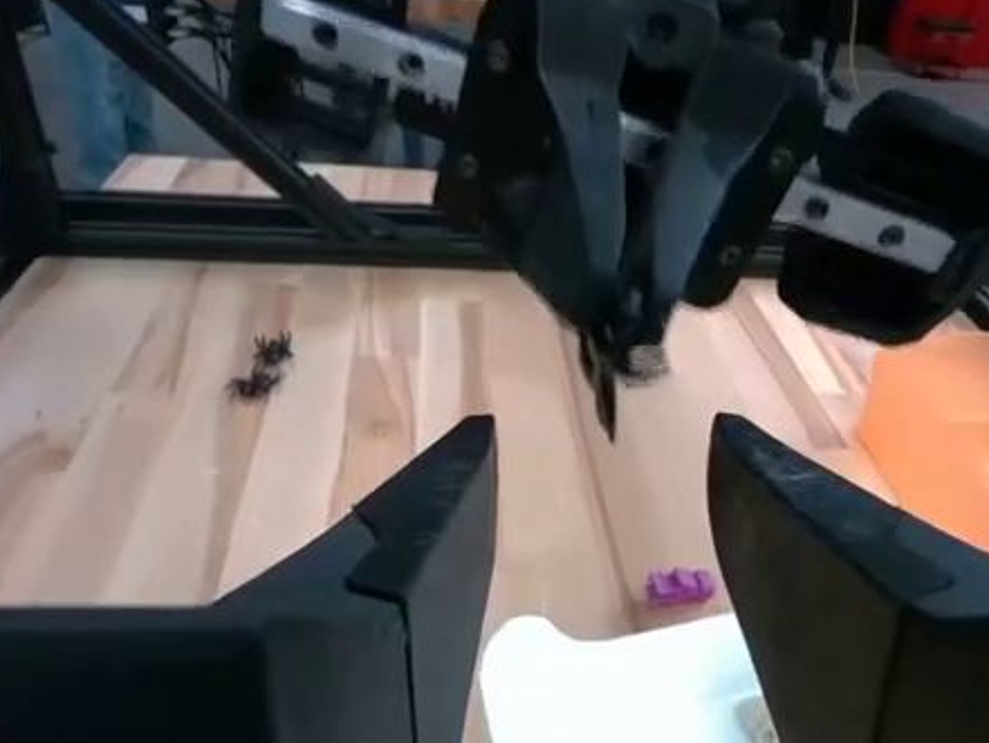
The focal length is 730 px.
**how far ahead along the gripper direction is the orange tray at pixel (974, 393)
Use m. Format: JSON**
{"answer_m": 0.33}

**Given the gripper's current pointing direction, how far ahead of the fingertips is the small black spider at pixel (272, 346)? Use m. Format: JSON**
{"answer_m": 0.34}

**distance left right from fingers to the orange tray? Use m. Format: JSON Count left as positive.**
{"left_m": -0.26}

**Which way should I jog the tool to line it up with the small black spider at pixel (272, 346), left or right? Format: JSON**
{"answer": "left"}

